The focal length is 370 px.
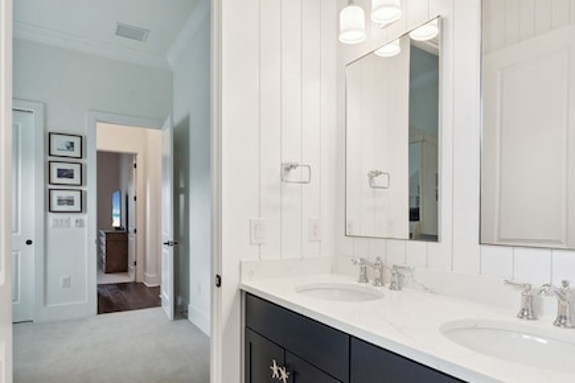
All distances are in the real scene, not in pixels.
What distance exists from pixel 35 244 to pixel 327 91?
376 centimetres

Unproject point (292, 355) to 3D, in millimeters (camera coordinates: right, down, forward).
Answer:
(23, 605, 1317)

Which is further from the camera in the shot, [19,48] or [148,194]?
[148,194]

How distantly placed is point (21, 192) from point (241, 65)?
3.52 metres

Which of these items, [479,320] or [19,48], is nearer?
[479,320]

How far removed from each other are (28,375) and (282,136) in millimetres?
2615

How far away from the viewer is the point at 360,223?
6.17 ft

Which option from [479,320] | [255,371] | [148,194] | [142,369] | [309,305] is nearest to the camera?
[479,320]

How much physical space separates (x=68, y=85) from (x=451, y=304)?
15.5ft

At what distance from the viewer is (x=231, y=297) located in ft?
5.67

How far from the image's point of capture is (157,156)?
6.27 m

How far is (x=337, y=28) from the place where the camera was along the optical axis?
2136mm

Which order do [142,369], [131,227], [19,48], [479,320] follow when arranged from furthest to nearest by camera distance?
1. [131,227]
2. [19,48]
3. [142,369]
4. [479,320]

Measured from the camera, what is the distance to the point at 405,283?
1.56 m

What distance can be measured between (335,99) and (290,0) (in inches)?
20.8

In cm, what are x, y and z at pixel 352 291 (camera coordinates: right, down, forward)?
(31, 47, 170)

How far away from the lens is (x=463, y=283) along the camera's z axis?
130 centimetres

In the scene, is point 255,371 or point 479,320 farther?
point 255,371

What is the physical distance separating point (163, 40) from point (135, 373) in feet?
11.2

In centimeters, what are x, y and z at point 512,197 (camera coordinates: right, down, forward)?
(78, 2, 121)

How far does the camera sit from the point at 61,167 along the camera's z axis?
445cm

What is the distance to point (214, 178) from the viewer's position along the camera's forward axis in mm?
1800

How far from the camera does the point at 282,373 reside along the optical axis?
138cm
